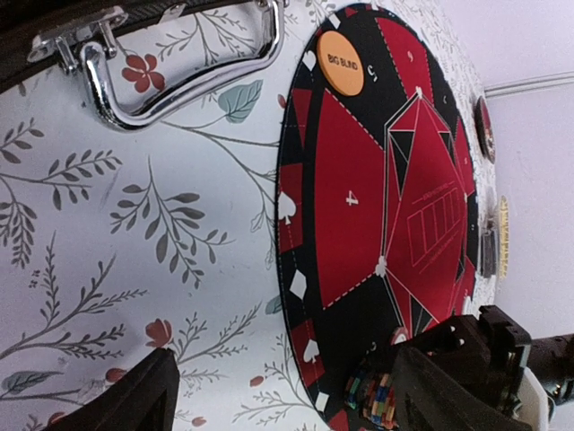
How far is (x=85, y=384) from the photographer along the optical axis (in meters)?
0.084

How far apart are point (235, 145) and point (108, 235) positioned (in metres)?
0.069

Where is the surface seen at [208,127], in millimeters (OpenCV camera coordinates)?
(-33, -37, 127)

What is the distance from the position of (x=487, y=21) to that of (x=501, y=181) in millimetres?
460

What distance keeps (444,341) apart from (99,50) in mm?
247

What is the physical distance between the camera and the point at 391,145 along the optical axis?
238mm

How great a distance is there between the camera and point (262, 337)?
0.142m

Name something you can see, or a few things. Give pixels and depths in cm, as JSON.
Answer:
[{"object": "orange disc", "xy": [341, 63], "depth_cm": 19.0}]

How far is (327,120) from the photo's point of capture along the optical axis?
18.1 centimetres

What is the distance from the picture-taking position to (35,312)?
0.076 metres

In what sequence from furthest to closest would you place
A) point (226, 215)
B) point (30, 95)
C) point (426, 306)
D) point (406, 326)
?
point (426, 306), point (406, 326), point (226, 215), point (30, 95)

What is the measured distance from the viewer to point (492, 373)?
0.435ft

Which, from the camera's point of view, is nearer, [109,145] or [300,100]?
[109,145]

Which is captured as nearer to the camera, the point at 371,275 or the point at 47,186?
the point at 47,186

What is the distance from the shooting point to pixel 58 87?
0.083 meters

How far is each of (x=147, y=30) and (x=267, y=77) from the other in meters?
0.068

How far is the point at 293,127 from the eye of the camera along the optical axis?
6.33 inches

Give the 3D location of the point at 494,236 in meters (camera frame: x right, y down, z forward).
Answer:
(0.400, 0.048, 0.487)
